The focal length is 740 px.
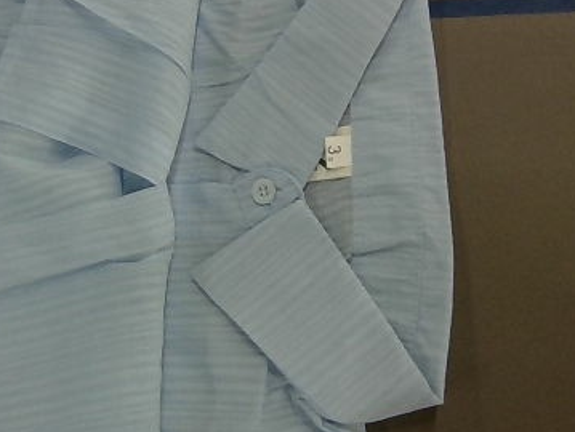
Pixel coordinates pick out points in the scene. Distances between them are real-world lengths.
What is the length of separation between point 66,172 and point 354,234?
0.449 feet

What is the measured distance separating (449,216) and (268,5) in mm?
139

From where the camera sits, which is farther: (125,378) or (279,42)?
(279,42)

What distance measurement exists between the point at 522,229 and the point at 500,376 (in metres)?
0.06

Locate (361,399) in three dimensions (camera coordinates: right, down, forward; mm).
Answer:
(30, 76, 320)

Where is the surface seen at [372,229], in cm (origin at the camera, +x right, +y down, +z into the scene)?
(3.7, 0.6, 33.4)

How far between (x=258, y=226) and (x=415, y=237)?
7.0 cm

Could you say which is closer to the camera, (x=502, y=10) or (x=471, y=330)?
(x=471, y=330)

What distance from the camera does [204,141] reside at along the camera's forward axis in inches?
14.05

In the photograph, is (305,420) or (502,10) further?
(502,10)

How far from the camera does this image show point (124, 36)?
34.9cm

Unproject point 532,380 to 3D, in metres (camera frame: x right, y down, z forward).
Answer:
(0.096, 0.065, 0.310)

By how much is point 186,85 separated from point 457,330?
0.17 m

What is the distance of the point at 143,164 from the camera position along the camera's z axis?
0.34 metres

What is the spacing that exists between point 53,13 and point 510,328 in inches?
10.22

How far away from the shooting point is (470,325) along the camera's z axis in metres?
0.32

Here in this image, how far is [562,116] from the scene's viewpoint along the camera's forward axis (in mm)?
330

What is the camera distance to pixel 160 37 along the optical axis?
1.147 ft

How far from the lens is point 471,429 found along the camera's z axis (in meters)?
0.31

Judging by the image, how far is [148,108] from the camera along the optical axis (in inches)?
13.57

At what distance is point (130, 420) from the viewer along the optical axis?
316mm
